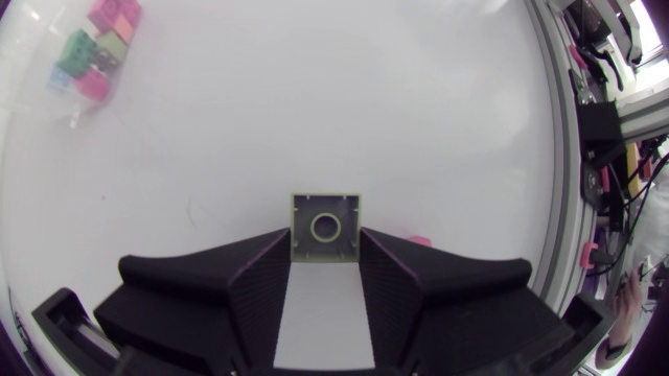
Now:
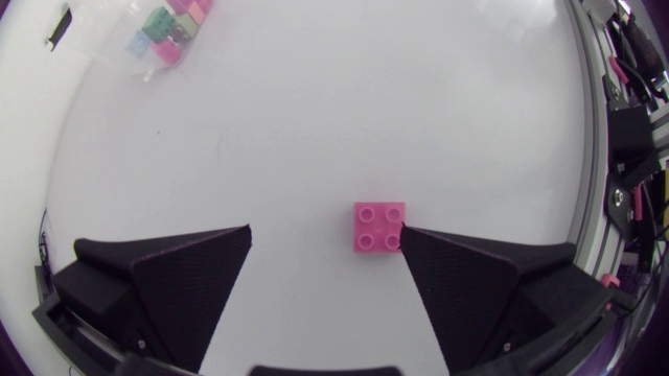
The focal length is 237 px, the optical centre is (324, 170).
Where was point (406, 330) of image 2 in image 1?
hidden
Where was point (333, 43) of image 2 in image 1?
[308, 55]
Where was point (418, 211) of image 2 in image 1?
[434, 237]
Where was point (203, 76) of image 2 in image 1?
[143, 114]
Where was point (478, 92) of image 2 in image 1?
[468, 101]
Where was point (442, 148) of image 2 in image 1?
[446, 169]
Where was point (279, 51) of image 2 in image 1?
[240, 70]
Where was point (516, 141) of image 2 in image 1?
[504, 145]
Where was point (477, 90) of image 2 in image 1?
[467, 99]
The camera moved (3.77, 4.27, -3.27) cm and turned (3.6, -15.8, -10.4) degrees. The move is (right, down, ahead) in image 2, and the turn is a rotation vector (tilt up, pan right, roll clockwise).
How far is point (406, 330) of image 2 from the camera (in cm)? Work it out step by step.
Match in image 1: hidden, so can't triangulate
Depth by eye: about 13.6 cm
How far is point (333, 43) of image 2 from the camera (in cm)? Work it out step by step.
Match in image 1: (308, 55)
Lens distortion: too large to triangulate
Depth by eye: about 18.8 cm
